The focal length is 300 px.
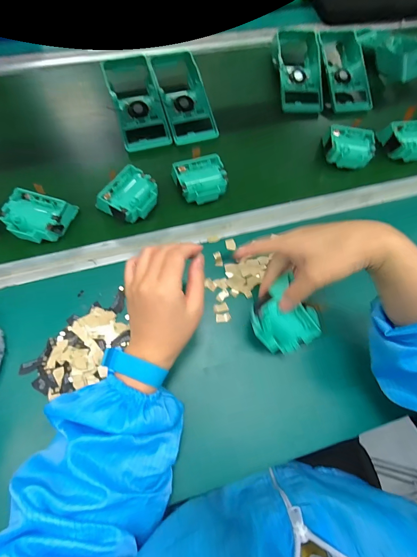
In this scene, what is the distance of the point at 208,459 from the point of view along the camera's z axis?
1.179ft

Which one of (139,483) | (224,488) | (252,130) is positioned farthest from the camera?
(252,130)

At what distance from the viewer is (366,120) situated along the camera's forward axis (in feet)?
1.930

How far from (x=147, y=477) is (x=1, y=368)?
223 millimetres

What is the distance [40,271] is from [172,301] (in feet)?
0.735

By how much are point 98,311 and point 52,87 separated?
114.3 cm

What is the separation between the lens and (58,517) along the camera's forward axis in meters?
0.249

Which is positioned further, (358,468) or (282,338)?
(358,468)

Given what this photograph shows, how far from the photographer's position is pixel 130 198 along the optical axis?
0.433 m

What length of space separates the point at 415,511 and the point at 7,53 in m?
0.935

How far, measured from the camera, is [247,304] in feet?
1.373

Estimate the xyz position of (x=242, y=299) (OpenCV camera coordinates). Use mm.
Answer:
(48, 29, 421)

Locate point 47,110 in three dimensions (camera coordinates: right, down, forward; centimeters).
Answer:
(-62.2, -64.6, 115.9)

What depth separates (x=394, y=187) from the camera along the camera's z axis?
1.628ft

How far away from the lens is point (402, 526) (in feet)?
0.784

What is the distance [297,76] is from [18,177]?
1131 mm

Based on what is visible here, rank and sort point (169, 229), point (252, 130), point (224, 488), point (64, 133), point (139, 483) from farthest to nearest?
point (64, 133), point (252, 130), point (169, 229), point (224, 488), point (139, 483)

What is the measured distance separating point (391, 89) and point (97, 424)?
0.777m

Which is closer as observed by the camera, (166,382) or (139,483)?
(139,483)

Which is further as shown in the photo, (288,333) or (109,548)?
(288,333)

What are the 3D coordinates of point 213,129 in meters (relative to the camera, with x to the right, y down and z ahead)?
(0.009, -0.260, 0.524)

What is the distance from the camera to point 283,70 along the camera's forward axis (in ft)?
1.891

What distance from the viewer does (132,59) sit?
20.97 inches
